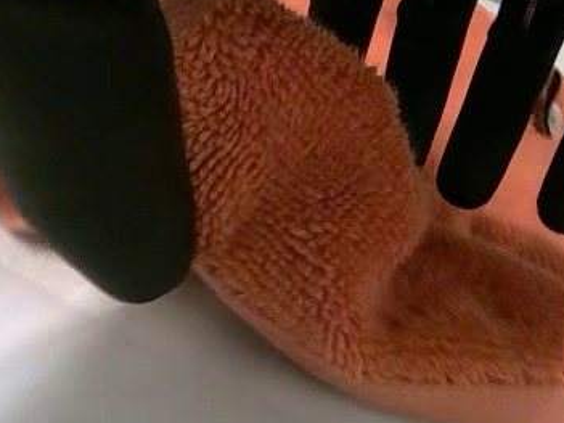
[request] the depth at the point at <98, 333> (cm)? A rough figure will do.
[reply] 12 centimetres
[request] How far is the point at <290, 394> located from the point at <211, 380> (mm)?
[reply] 15 millimetres
